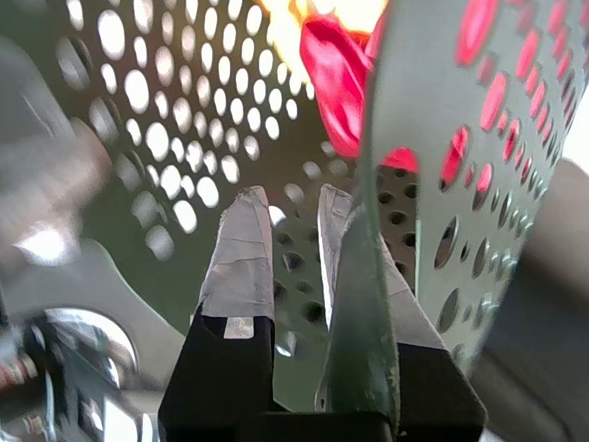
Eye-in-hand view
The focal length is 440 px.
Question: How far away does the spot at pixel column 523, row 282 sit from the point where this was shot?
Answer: Around 21.0 inches.

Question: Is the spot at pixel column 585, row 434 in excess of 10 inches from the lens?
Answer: yes

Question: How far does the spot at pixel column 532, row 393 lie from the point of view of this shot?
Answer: Around 14.7 inches.

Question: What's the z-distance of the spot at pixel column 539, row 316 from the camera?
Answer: I'd say 19.8 inches.

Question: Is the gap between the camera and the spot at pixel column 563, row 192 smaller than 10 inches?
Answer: no

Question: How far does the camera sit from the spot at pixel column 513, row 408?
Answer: It's about 14.1 inches away.

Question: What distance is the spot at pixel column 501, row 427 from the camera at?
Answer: About 13.6 inches.

